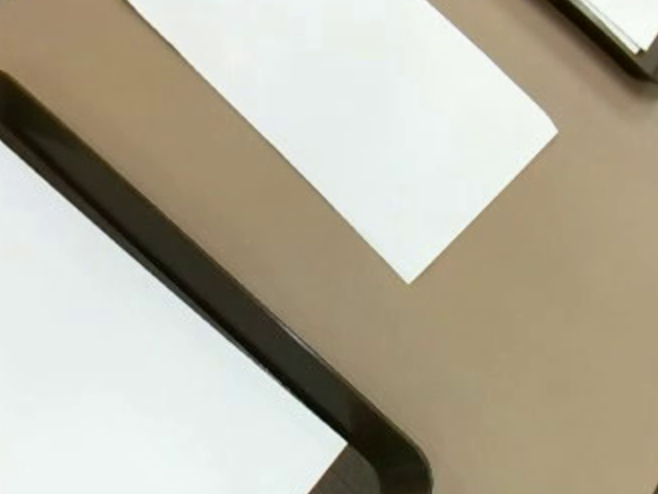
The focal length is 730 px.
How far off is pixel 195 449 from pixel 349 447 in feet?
0.302

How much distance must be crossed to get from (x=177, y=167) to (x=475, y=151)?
0.227 meters

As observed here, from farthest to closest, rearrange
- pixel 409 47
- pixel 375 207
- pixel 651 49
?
pixel 651 49, pixel 409 47, pixel 375 207

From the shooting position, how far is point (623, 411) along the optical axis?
502 millimetres

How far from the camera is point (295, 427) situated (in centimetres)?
41.2

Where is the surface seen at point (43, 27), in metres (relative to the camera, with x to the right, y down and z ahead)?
(-0.199, -0.160, 0.471)

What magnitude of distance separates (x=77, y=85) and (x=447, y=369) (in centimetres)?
31.1

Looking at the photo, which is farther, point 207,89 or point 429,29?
point 429,29

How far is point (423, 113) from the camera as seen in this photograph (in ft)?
1.780

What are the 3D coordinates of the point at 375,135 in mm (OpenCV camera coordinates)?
(34, -81, 520)

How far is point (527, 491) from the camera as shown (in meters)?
0.452

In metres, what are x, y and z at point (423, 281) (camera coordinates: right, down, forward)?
(0.064, 0.022, 0.486)

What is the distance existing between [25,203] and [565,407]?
385mm

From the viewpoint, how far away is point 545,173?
562 mm

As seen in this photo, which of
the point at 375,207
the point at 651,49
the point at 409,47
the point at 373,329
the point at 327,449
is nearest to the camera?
the point at 327,449

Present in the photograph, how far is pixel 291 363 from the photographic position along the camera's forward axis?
16.42 inches

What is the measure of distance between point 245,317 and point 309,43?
23.1 centimetres

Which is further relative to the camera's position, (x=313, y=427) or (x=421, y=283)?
(x=421, y=283)

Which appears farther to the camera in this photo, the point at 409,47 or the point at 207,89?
the point at 409,47

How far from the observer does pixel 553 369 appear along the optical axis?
0.494 meters

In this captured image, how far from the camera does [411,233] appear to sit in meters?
0.497

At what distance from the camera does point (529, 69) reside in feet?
1.981

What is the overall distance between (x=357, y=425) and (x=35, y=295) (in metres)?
0.203
